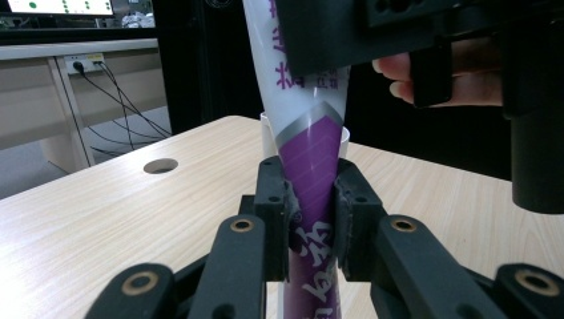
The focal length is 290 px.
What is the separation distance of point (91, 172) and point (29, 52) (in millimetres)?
1138

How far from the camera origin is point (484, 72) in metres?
0.151

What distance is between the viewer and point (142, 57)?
156.4 centimetres

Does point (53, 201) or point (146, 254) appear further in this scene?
point (53, 201)

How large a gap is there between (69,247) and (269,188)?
29.5 cm

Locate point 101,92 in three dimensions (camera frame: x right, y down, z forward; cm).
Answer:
(-90.4, -33.9, 143.7)

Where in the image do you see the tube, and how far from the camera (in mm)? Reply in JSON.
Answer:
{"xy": [313, 142], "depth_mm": 82}

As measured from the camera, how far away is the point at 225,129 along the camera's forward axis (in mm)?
571

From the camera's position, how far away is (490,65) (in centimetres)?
14.7

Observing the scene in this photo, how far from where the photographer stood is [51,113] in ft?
4.242

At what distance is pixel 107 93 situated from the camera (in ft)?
4.775

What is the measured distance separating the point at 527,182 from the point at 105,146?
86.05 inches

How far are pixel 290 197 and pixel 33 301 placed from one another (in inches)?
10.38

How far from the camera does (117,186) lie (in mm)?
380

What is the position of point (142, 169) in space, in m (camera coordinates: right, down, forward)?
(-0.204, 0.014, 0.422)

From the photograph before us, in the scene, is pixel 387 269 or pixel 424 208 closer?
pixel 387 269

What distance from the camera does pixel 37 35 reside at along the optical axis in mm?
862
